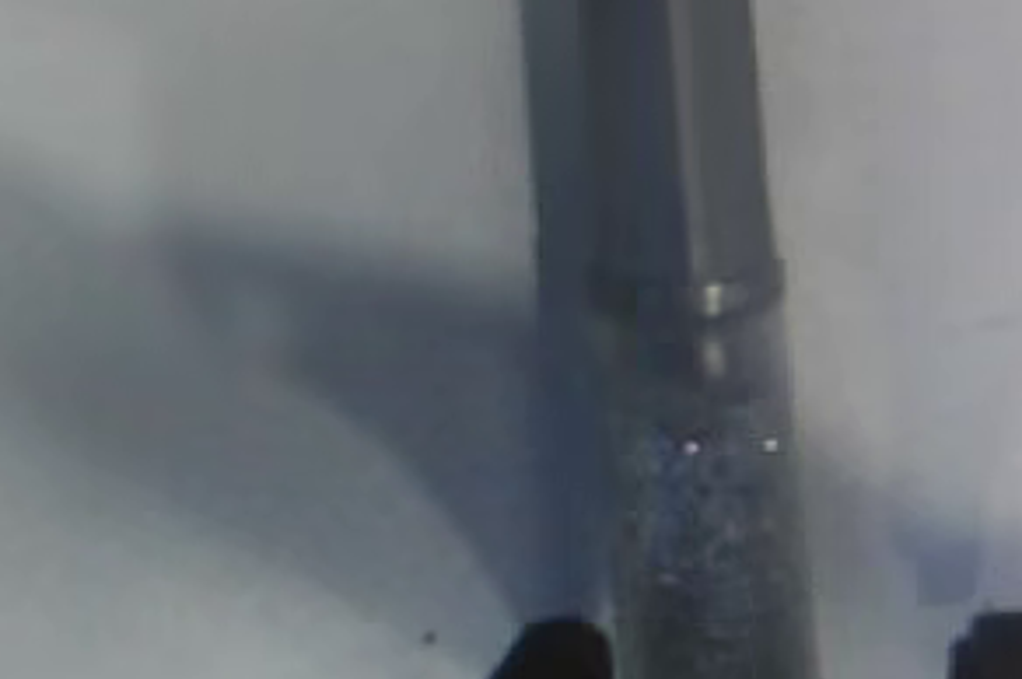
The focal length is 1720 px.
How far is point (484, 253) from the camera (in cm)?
12.6
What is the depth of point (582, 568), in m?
0.13
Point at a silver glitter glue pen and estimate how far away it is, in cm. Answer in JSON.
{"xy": [684, 292], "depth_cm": 11.8}
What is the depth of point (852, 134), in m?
0.13
